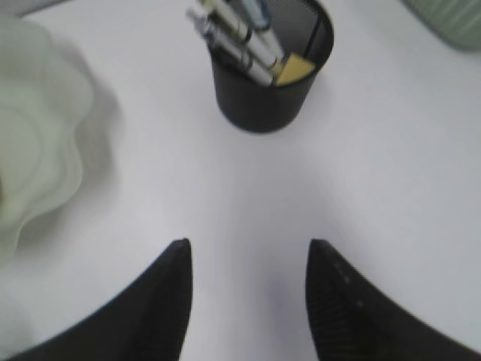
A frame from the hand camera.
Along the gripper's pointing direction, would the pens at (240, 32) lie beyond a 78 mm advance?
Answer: yep
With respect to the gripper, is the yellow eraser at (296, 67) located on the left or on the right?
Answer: Relative to my fingers, the yellow eraser at (296, 67) is on my right.
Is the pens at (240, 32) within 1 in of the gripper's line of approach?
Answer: nope
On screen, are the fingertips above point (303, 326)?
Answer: Yep.
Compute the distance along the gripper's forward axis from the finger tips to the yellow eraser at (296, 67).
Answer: The axial distance from the jaws to the yellow eraser at (296, 67) is 16.2 cm.
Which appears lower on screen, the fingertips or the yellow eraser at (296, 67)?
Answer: The fingertips are lower in the shot.
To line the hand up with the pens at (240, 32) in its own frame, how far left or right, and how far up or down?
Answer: The sideways and vertical offset from the gripper's axis to the pens at (240, 32) is 0.4 cm left and 6.8 cm up.
